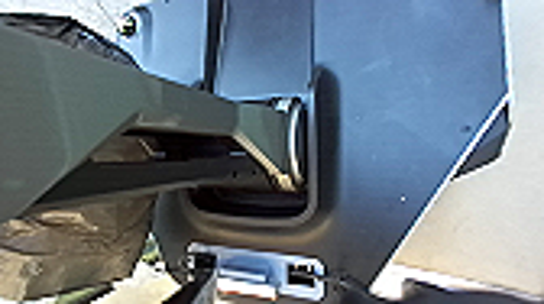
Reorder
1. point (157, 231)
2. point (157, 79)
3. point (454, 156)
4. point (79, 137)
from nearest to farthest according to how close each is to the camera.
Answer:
point (79, 137), point (157, 79), point (454, 156), point (157, 231)

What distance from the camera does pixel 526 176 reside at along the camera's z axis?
1.793 feet

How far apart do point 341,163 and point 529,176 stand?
427mm

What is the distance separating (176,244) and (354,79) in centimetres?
37.9

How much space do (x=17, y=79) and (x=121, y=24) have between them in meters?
0.562

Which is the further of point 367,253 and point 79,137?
point 367,253

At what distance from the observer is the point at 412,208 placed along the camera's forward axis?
0.350m

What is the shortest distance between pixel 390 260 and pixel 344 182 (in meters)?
0.108

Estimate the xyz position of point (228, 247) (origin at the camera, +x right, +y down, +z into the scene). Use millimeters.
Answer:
(-65, 146, 444)

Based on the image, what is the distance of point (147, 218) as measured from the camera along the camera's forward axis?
0.345 metres

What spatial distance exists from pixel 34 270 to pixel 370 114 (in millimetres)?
396

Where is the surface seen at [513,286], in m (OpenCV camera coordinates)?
(0.467, 0.260, 0.563)

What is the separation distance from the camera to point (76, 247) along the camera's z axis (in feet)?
0.966

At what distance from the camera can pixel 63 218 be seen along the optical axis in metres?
0.281

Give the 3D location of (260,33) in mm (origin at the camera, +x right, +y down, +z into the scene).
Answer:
(-18, -202, 499)

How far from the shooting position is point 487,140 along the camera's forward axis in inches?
13.49

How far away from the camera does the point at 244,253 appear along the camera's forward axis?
43.1 centimetres

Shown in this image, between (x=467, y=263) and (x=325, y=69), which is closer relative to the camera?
(x=325, y=69)

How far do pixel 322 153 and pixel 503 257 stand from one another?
47.6cm

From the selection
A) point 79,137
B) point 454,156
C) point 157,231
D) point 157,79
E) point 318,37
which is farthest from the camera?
point 157,231

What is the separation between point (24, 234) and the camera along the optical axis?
269 millimetres

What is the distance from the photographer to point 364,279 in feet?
1.216

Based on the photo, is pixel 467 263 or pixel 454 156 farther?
pixel 467 263
